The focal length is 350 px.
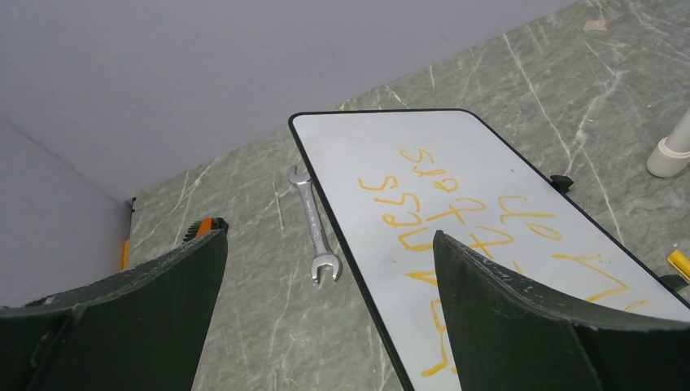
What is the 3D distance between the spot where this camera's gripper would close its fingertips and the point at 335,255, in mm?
352

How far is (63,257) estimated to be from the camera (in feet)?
1.733

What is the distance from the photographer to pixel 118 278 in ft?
0.300

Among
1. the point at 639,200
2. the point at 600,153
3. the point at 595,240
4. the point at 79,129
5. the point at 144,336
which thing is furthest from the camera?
the point at 79,129

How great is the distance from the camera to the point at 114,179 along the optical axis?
66.5 cm

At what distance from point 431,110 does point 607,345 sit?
1.699 ft

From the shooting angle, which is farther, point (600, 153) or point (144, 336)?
point (600, 153)

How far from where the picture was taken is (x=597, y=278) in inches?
13.02

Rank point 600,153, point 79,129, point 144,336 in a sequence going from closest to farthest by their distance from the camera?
point 144,336 < point 600,153 < point 79,129

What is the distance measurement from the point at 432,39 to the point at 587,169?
341 millimetres

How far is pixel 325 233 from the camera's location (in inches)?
20.66

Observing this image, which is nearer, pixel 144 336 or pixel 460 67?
pixel 144 336

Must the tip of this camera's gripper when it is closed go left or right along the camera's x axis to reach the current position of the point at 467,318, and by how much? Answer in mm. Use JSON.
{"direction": "right", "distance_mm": 44}

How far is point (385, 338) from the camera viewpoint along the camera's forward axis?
25.2 centimetres

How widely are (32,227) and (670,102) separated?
0.926m

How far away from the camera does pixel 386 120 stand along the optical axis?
0.485 metres

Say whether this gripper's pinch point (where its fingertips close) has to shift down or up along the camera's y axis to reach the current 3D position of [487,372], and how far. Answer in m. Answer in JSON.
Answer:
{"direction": "down", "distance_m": 0.028}

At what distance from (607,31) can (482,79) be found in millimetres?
221

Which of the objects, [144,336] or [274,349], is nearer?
[144,336]

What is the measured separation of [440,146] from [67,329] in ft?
1.459

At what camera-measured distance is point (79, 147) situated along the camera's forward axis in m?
0.598

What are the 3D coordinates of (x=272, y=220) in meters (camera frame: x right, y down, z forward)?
(-0.114, 0.036, 0.565)

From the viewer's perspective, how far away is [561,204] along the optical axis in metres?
0.410

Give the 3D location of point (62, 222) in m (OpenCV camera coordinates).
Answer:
(-0.448, 0.040, 0.552)

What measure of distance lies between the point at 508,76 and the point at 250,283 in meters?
0.541

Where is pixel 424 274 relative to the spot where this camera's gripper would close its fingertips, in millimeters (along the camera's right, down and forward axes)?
(75, 48, 150)

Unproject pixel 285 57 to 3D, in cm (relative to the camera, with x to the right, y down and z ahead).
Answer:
(-9.8, -23.3, 58.3)
